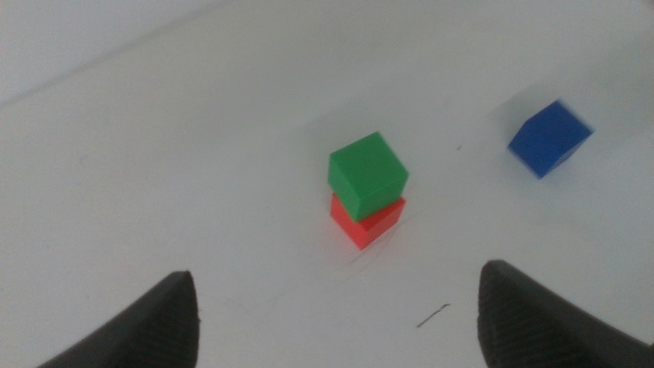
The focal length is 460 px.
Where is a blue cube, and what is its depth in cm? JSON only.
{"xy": [550, 136], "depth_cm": 45.4}
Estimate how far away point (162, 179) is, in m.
0.508
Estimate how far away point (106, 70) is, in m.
0.572
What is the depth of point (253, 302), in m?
0.438
